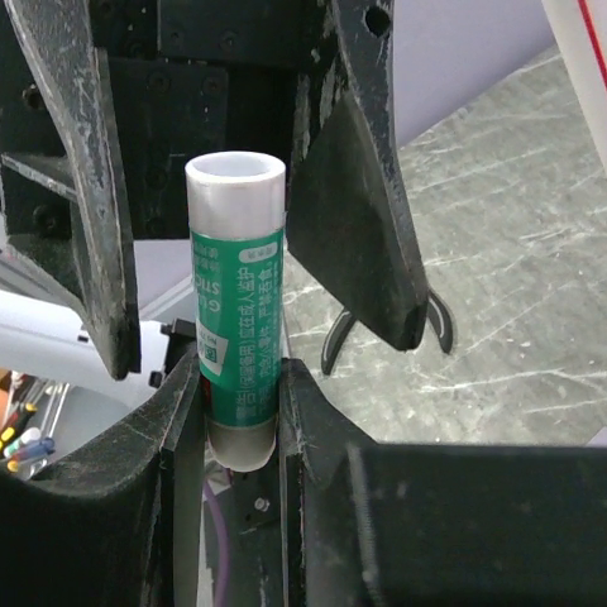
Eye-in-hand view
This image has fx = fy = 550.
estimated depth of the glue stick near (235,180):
101 millimeters.
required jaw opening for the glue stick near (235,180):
18 millimeters.
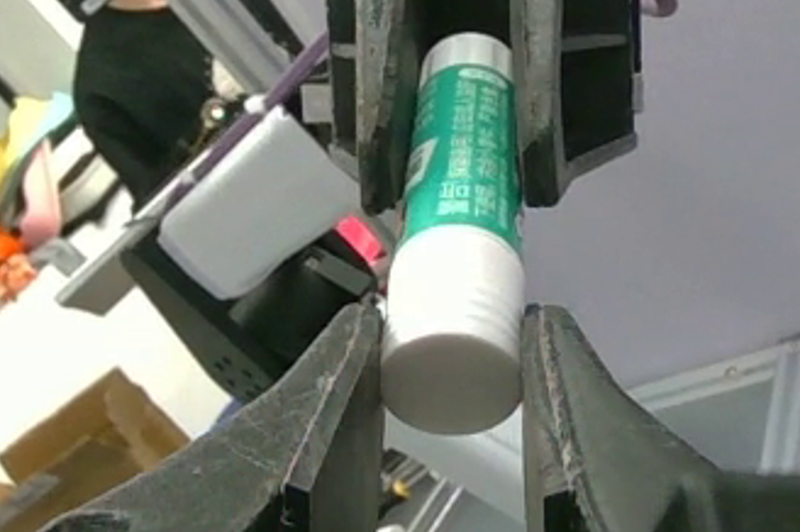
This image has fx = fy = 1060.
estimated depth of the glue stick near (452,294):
137 millimeters.
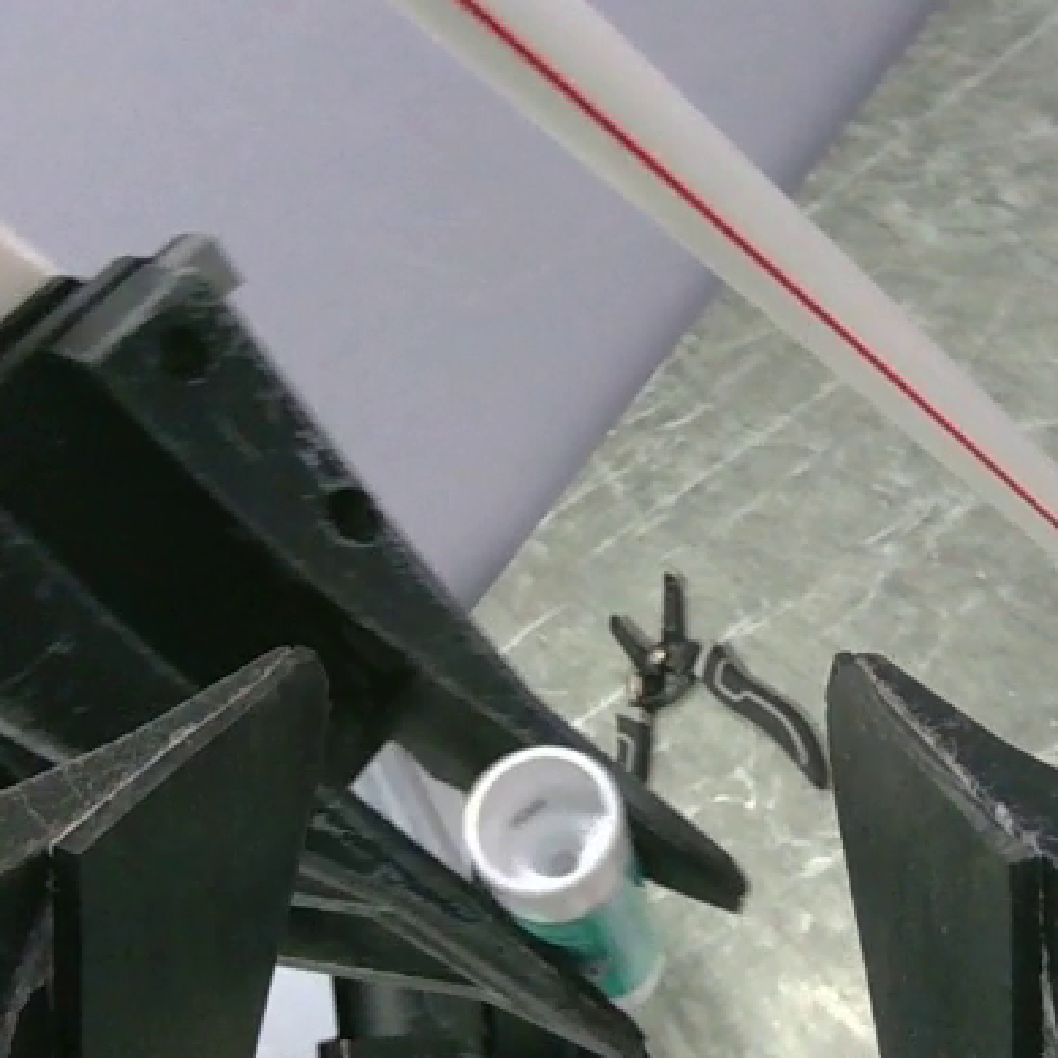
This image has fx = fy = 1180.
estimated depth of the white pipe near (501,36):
227 millimeters.
